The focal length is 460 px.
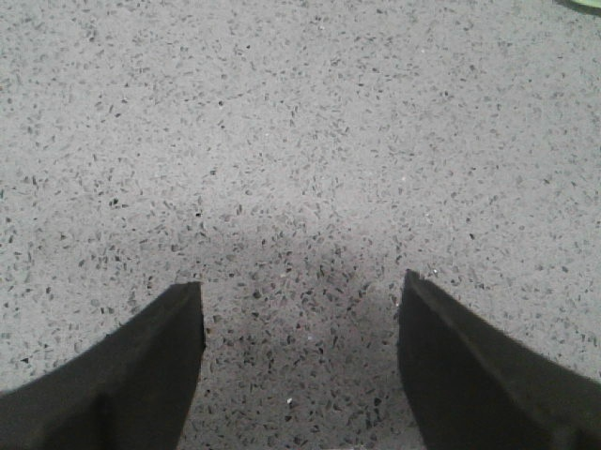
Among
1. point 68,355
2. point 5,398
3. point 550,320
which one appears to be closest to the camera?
point 5,398

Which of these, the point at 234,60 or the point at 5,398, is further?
the point at 234,60

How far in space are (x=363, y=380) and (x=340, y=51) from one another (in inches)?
5.75

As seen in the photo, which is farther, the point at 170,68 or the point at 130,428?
the point at 170,68

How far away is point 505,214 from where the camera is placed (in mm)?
202

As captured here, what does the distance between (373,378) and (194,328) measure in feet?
0.29

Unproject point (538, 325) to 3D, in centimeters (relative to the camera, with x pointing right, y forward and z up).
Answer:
(9.6, 18.7, -4.9)

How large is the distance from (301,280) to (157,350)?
0.10 metres

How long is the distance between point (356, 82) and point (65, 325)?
15.7 cm

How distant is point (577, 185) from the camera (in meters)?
0.21

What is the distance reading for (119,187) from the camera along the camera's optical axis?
18.6 centimetres

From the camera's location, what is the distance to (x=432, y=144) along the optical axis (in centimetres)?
20.9

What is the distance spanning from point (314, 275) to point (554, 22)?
18.4cm

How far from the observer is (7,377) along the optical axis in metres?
0.16

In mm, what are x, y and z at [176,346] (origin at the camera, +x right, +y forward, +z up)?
(-27, 98, -30)

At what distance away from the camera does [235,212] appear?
0.617 feet

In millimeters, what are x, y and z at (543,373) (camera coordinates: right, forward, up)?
(38, 73, -27)

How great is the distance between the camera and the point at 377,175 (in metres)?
0.20

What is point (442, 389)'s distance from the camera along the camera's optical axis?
92 millimetres

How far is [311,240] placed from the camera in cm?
18.8

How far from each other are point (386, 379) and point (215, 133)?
0.397 ft

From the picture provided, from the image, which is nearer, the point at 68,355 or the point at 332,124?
the point at 68,355

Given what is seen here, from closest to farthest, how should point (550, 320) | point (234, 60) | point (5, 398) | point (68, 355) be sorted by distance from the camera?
point (5, 398) < point (68, 355) < point (550, 320) < point (234, 60)
